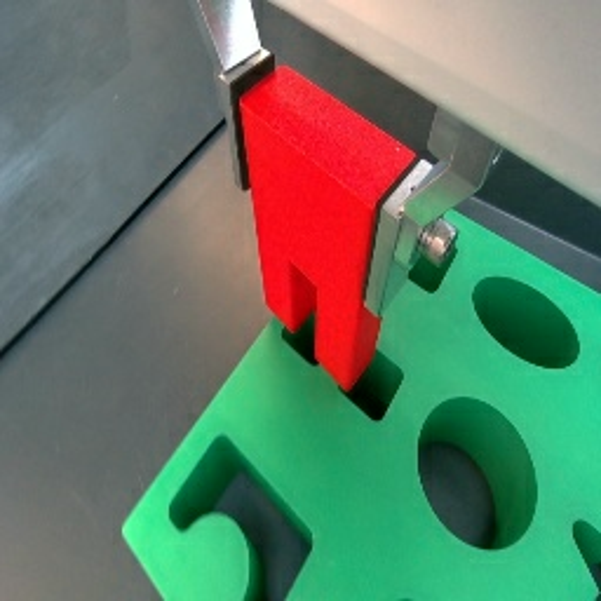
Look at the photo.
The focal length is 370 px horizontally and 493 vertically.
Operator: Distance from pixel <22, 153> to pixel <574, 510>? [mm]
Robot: 391 mm.
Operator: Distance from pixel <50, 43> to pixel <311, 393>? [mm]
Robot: 308 mm.
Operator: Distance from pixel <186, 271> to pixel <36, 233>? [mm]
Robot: 119 mm.
